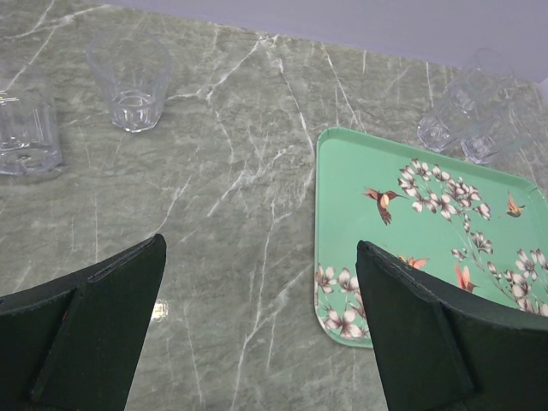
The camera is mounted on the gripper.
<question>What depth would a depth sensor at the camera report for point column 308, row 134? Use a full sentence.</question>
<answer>The depth of point column 308, row 134 is 0.506 m.</answer>
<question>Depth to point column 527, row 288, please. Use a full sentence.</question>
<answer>Point column 527, row 288 sits 0.510 m from the camera.</answer>
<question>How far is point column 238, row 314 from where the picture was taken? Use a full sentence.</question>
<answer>The z-distance from the camera to point column 238, row 314 is 0.370 m.</answer>
